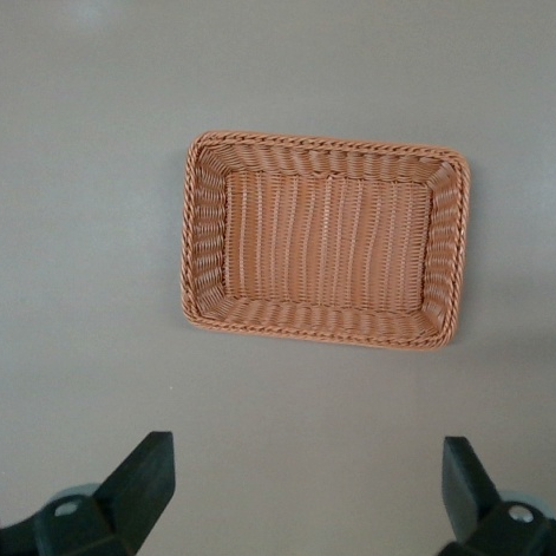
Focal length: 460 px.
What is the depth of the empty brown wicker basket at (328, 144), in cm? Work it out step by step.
Actual span ≈ 34.7 cm
Edges: (181, 229), (465, 251)
Apparent span = √((465 - 181)² + (251 - 229)²) = 285 px
Depth = focal length × actual span / apparent span = 460 × 34.7 / 285 = 56.0 cm
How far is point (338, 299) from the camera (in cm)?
62.3
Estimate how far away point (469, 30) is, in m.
0.581
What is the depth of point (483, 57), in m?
0.584
